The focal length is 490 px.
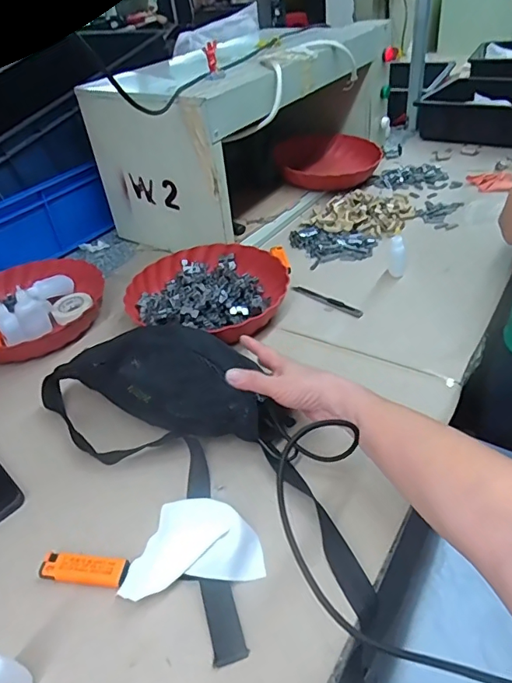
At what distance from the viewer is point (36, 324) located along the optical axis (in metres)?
0.741

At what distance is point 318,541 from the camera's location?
0.449 m

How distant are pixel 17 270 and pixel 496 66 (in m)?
1.618

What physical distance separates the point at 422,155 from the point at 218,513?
1.037m

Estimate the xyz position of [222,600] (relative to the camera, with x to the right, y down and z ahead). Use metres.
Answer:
(-0.028, 0.220, 0.415)

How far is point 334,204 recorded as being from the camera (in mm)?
971

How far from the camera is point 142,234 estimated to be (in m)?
0.960

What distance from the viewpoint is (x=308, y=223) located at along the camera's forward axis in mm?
946

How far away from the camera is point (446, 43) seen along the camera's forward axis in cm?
221.9

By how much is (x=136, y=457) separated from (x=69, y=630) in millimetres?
180

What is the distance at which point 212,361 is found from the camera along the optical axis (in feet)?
1.784

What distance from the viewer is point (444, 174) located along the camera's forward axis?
3.545ft

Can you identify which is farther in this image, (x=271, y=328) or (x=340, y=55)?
(x=340, y=55)

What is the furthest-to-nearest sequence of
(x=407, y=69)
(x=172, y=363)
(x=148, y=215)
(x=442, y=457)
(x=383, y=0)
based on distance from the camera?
(x=383, y=0), (x=407, y=69), (x=148, y=215), (x=172, y=363), (x=442, y=457)

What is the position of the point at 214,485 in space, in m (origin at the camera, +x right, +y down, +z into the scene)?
(-0.044, 0.151, 0.511)

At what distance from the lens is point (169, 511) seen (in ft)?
1.594

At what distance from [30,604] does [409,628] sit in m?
0.464

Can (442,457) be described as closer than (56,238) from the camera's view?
Yes

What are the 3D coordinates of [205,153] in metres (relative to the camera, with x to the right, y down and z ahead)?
(-0.077, -0.288, 0.747)

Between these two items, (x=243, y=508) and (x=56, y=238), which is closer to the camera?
(x=243, y=508)

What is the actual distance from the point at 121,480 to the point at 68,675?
0.182 meters

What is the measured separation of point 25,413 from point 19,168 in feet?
1.583

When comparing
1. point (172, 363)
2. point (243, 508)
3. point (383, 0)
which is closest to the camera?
point (243, 508)
